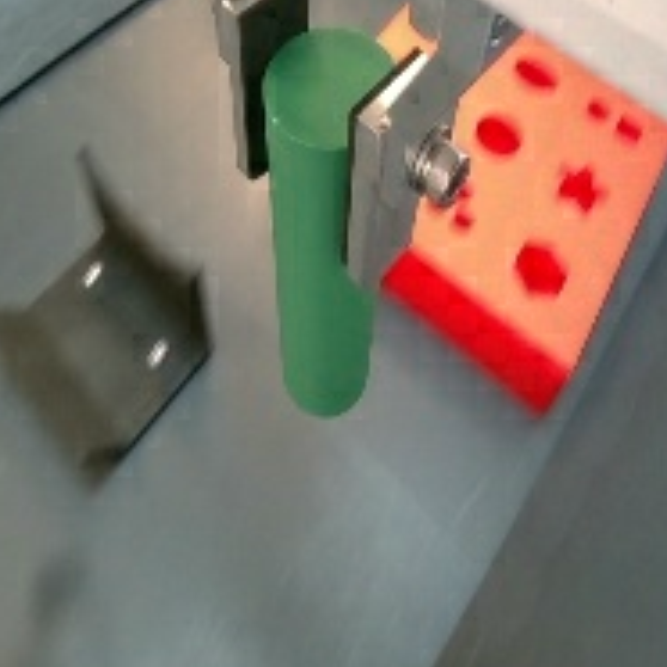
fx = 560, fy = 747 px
is there a red board here
Yes
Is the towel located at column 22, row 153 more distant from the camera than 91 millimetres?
Not visible
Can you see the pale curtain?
No
